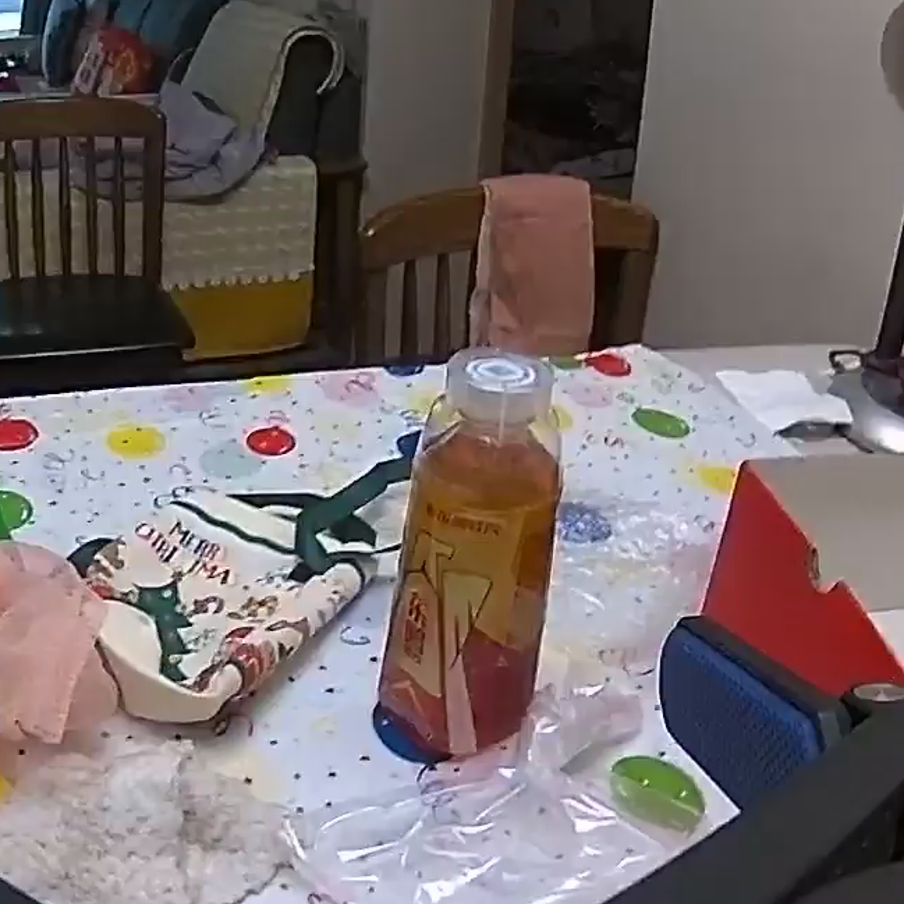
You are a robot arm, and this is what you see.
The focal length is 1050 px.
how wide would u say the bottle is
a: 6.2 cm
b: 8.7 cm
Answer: a
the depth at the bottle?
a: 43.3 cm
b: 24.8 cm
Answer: a
